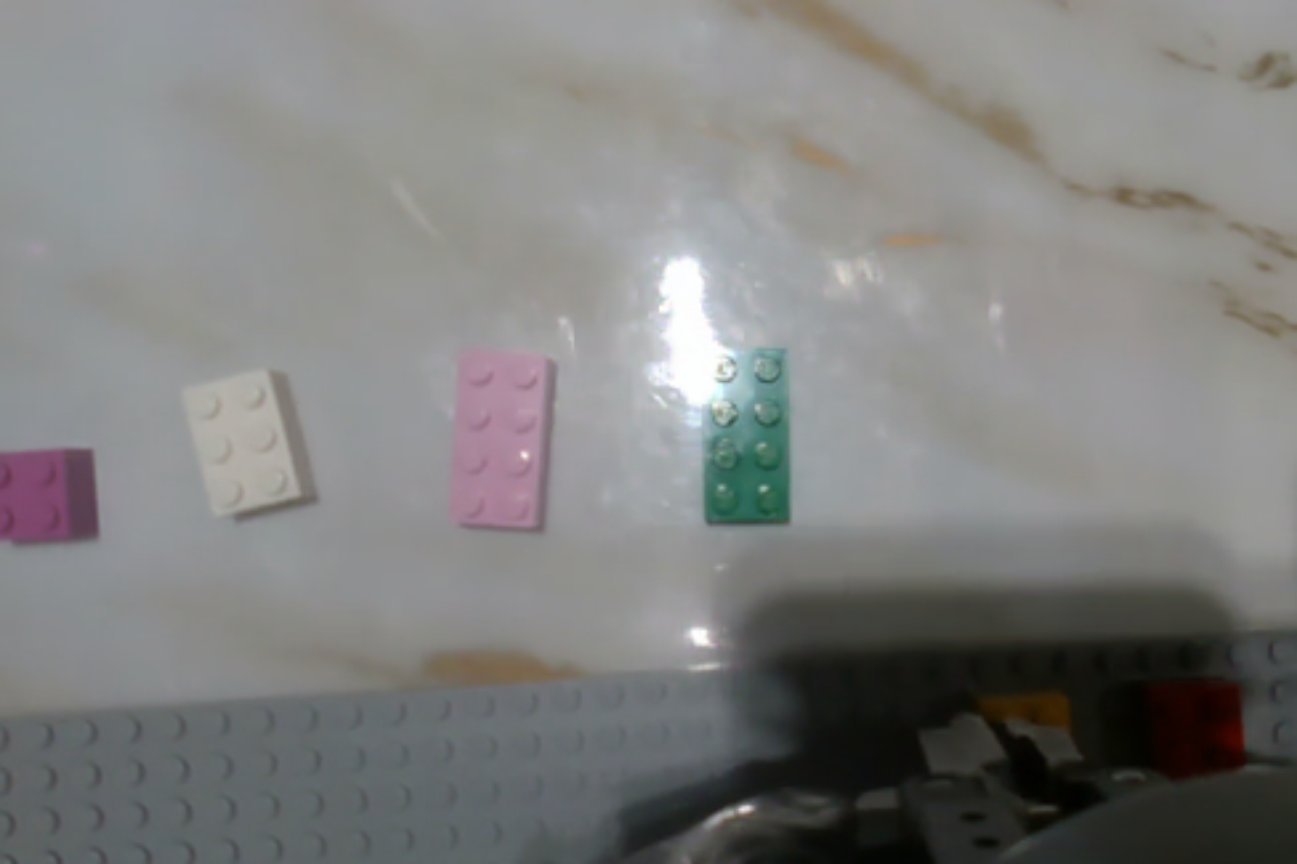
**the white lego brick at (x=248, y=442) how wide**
0.7 inches

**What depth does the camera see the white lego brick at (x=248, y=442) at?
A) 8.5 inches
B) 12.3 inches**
A

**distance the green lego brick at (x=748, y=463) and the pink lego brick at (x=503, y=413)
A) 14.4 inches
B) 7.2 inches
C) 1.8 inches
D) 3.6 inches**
C

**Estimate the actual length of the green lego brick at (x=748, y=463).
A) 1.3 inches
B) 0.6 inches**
A

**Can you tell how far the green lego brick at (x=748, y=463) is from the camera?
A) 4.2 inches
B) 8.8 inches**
B

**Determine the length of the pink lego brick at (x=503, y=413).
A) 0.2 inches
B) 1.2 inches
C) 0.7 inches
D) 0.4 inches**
B

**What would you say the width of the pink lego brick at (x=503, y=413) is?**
0.7 inches

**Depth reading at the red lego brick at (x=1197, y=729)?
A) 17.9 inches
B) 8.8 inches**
B

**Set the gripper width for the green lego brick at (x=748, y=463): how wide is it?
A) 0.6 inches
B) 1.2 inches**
A

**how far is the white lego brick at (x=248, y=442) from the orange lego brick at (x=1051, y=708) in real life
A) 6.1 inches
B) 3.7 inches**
A

